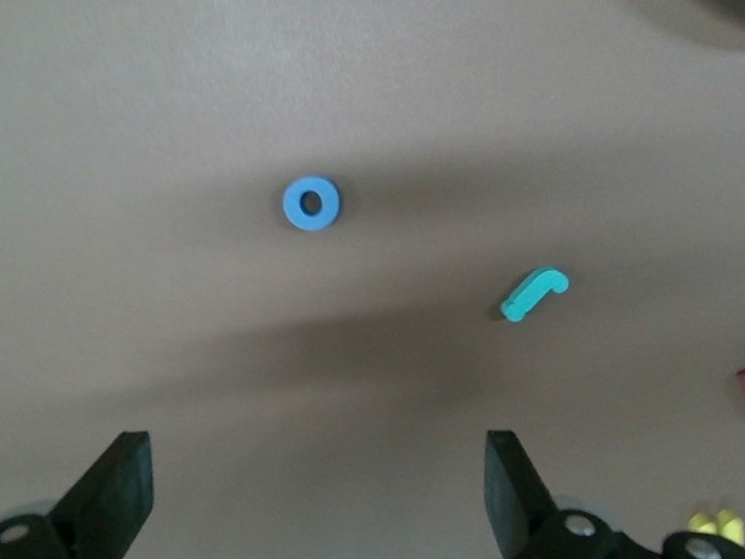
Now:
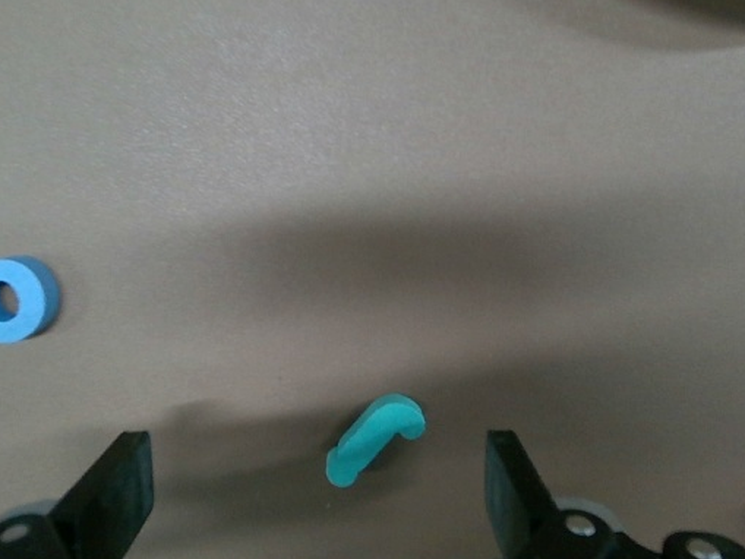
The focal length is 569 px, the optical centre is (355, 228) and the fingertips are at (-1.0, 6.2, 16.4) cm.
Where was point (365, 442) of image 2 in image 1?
[529, 295]
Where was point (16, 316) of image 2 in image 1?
[320, 213]
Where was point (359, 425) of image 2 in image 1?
[524, 285]
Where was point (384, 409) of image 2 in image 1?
[542, 275]
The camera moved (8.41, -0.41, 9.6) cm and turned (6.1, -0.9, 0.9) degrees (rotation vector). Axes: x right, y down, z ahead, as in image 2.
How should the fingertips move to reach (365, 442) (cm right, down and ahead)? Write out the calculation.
Match in image 1: (529, 295)
Lens distortion: small
Without the rotation = (529, 295) rotated by (-6.1, 0.9, -0.9) degrees = (544, 355)
Shift in x = 544 - 365 = 179 px
Pixels from centre = 544 - 355 = 189 px
Depth = (focal length * move right - pixels from centre * move ahead) / shift = (569 * 8.41 - 189 * 9.6) / 179 = (4785.29 - 1814.4) / 179 = 2970.89 / 179 = 16.6 cm
Right of the camera = (x - centre x) * depth / focal length = (365 - 355) * 16.6 / 569 = 0.3 cm
Down from the camera = (y - centre y) * depth / focal length = (442 - 228) * 16.6 / 569 = 6.2 cm
Offset = (right, down, depth) - fingertips = (0.3, 6.2, 16.6) - (-1.0, 6.2, 16.4) = (1.3, 0.0, 0.2) cm
Would the fingertips close on that exact spot? yes
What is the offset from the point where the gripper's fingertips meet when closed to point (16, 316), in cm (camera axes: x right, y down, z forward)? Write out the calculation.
Match in image 1: (320, 213)
Lens distortion: small
Without the rotation = (320, 213) rotated by (-6.1, 0.9, -0.9) degrees = (329, 274)
Shift in x = 329 - 16 = 313 px
Pixels from centre = 329 - 355 = -26 px
Depth = (focal length * move right - pixels from centre * move ahead) / shift = (569 * 8.41 - (-26) * 9.6) / 313 = (4785.29 - (-249.6)) / 313 = 5034.89 / 313 = 16.1 cm
Right of the camera = (x - centre x) * depth / focal length = (16 - 355) * 16.1 / 569 = -9.6 cm
Down from the camera = (y - centre y) * depth / focal length = (316 - 228) * 16.1 / 569 = 2.5 cm
Offset = (right, down, depth) - fingertips = (-9.6, 2.5, 16.1) - (-1.0, 6.2, 16.4) = (-8.6, -3.7, -0.3) cm
Would the fingertips close on that exact spot? no
